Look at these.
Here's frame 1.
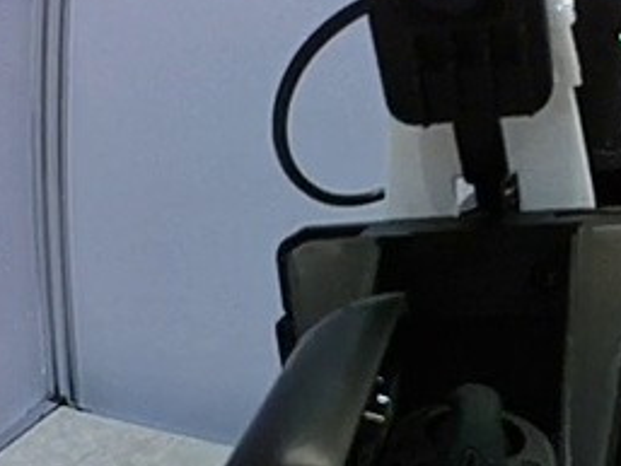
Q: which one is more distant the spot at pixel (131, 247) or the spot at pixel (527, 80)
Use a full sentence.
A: Of the pair the spot at pixel (131, 247) and the spot at pixel (527, 80), the one farther out is the spot at pixel (131, 247).
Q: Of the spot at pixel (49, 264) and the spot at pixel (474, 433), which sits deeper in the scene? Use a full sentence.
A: Between the spot at pixel (49, 264) and the spot at pixel (474, 433), the object deeper in the scene is the spot at pixel (49, 264).
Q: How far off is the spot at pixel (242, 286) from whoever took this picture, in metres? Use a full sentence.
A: The distance between the lens and the spot at pixel (242, 286) is 0.930 metres.
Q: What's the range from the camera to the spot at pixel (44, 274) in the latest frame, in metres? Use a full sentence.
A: The distance between the lens and the spot at pixel (44, 274) in the latest frame is 0.990 metres.
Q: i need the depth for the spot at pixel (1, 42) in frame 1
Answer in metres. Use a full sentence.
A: Along the camera's viewing axis, the spot at pixel (1, 42) in frame 1 is 0.852 metres out.
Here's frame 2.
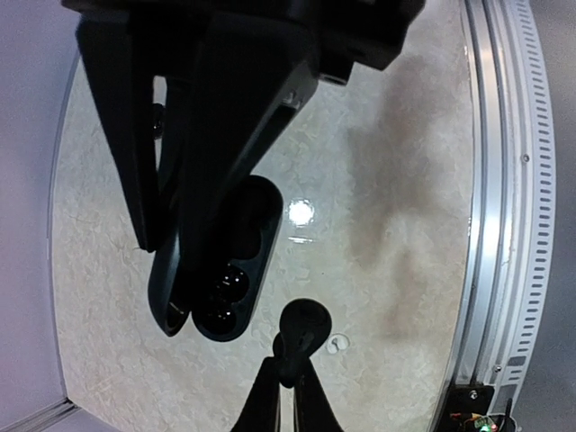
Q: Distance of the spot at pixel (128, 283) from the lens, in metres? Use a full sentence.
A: The camera is separated from the spot at pixel (128, 283) by 0.435 metres.
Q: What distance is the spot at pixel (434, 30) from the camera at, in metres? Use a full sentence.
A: The spot at pixel (434, 30) has a depth from the camera of 0.332 metres.
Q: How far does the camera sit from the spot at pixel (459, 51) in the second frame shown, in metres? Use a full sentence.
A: The camera is separated from the spot at pixel (459, 51) in the second frame shown by 0.324 metres.
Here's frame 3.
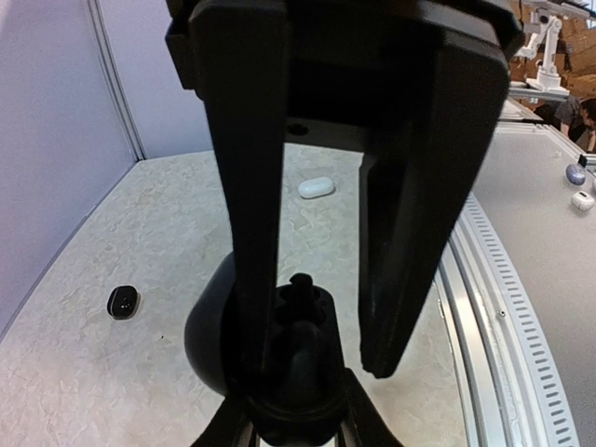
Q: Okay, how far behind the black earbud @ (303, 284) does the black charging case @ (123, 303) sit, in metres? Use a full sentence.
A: How much farther the black charging case @ (123, 303) is than the black earbud @ (303, 284) from the camera: 0.312 metres.
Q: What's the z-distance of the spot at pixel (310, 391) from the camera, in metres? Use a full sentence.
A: The spot at pixel (310, 391) sits 0.064 metres from the camera.
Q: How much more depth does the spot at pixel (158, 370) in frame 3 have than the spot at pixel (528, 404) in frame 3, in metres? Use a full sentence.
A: Subtracting the depth of the spot at pixel (528, 404) in frame 3 from that of the spot at pixel (158, 370) in frame 3 gives 0.103 metres.
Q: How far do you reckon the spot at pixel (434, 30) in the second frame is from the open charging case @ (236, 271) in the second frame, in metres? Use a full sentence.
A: The vector from the spot at pixel (434, 30) in the second frame to the open charging case @ (236, 271) in the second frame has a length of 0.410 metres.
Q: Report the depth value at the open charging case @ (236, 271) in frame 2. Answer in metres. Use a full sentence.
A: Looking through the camera, the open charging case @ (236, 271) in frame 2 is about 0.112 metres away.
